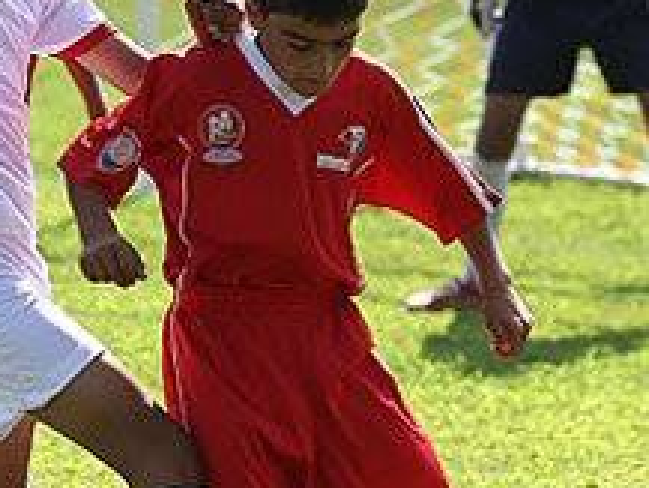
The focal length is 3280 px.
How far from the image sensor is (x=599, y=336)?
8.47 meters

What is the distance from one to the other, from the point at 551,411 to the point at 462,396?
0.92 ft

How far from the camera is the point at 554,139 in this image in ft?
38.3

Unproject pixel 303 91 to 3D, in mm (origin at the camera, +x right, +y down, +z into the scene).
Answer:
(-31, -224, 4825)

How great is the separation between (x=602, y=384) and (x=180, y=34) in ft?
15.0

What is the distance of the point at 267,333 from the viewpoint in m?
4.84

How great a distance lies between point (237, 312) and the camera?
4864mm

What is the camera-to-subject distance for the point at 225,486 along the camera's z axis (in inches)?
189

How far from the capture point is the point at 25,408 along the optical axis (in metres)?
4.78

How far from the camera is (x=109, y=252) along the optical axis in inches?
185

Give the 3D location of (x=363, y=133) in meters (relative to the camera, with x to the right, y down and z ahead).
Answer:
(0.06, -0.17, 4.89)

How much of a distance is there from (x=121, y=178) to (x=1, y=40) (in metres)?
0.33

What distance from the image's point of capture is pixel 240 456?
189 inches

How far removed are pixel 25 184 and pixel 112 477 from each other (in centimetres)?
196

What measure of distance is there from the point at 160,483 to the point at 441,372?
3322 mm

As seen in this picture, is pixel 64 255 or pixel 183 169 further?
pixel 64 255

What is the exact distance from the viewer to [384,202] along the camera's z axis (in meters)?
5.03

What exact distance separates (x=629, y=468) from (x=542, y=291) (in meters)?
2.18

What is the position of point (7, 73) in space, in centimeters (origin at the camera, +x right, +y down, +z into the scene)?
(-48, -26, 496)
